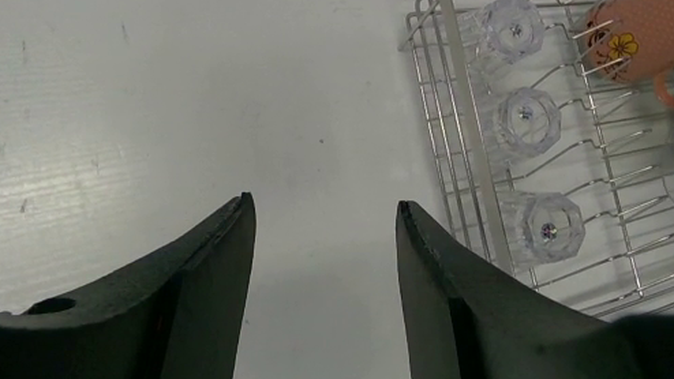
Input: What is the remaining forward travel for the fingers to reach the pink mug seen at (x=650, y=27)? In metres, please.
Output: 0.27 metres.
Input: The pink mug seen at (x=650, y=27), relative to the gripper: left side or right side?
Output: Right.
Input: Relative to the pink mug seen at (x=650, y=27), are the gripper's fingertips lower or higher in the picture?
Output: Lower.
